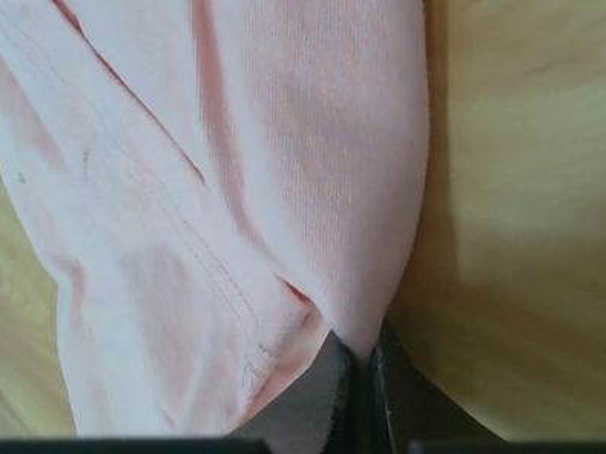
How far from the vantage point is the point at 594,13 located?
9.2 cm

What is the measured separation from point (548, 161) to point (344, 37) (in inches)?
1.88

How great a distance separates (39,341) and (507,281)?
30.2cm

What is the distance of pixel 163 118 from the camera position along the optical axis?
0.177 m

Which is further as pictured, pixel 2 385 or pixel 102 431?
pixel 2 385

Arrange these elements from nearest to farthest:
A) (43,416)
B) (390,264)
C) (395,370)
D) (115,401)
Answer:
(395,370) → (390,264) → (115,401) → (43,416)

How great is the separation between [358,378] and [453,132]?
5.2 cm

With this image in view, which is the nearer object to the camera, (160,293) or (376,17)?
(376,17)

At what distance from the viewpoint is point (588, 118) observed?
0.318 feet

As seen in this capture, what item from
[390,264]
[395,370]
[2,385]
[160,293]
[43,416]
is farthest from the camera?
[2,385]

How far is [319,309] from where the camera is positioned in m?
0.137

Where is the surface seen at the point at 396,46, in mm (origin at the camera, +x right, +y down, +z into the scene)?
(18, -35, 116)

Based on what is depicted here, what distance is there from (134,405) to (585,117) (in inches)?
7.97

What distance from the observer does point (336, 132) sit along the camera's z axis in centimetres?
12.7

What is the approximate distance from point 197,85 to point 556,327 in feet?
0.336

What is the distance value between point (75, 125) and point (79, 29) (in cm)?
3.2

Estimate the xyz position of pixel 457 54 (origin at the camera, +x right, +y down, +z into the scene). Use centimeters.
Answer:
(3.0, -3.3, 11.2)

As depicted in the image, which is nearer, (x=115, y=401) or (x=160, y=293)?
(x=160, y=293)

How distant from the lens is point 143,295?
0.208 m

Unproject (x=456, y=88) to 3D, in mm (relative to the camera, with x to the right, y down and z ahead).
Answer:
(30, -27, 114)

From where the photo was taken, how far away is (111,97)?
7.69 inches

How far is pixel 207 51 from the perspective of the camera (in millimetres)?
151

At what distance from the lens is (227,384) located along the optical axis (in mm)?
182
